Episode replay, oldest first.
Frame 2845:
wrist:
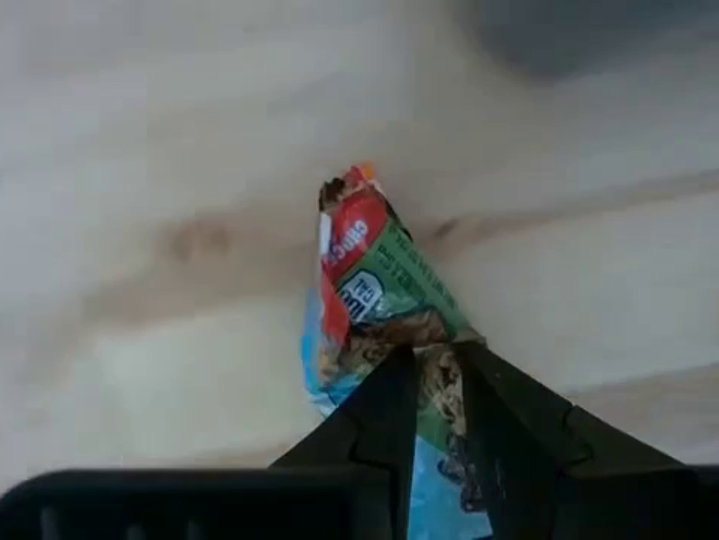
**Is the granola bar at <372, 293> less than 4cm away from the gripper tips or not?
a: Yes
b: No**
a

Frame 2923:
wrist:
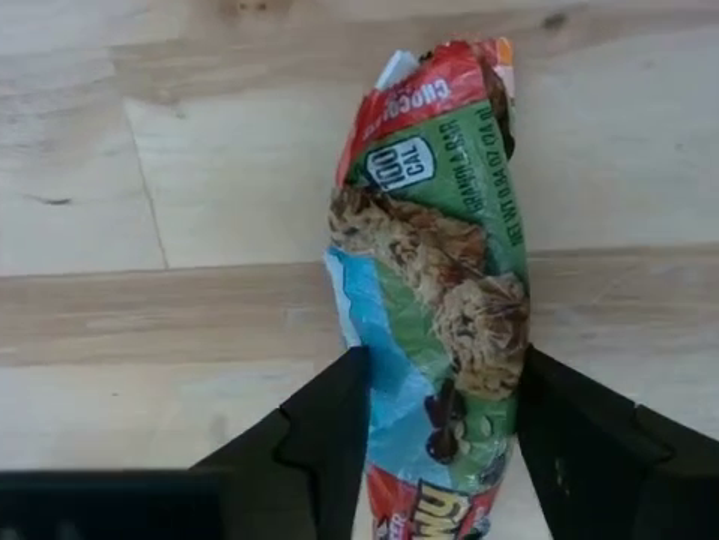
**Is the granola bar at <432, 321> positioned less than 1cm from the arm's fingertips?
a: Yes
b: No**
b

